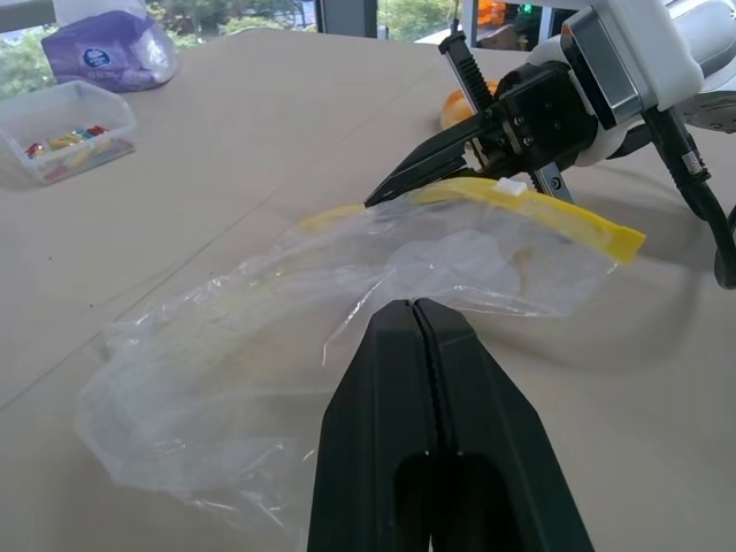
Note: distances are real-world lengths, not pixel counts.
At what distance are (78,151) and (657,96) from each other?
44.8 centimetres

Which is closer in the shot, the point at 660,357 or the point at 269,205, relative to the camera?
the point at 660,357

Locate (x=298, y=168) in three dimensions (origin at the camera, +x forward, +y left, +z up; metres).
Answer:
(0.407, 0.063, 0.097)

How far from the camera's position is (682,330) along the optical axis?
0.236m

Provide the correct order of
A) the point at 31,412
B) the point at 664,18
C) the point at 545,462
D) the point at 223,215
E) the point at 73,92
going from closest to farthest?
the point at 545,462
the point at 664,18
the point at 31,412
the point at 223,215
the point at 73,92

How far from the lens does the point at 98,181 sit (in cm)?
41.7

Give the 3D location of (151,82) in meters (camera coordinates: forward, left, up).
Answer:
(0.601, 0.290, 0.261)

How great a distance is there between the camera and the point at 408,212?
207 millimetres

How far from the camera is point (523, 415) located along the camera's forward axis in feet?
0.210

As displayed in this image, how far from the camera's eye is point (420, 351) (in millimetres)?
74

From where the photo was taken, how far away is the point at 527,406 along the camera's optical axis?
0.215 ft

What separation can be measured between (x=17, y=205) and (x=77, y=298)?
0.173m

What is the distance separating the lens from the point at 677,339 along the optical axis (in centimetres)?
23.3

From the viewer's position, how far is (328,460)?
6.1cm

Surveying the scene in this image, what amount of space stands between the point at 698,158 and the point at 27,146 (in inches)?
22.26

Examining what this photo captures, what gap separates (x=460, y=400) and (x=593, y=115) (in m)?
0.171

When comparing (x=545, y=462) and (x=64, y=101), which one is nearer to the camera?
(x=545, y=462)

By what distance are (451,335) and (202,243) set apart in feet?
0.941

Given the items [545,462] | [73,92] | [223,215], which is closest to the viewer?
[545,462]

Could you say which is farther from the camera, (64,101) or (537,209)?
(64,101)

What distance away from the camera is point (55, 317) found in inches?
10.77

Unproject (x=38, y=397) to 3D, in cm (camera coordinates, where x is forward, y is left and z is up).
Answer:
(22.9, 16.8, -6.1)

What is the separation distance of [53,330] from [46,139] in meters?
0.318
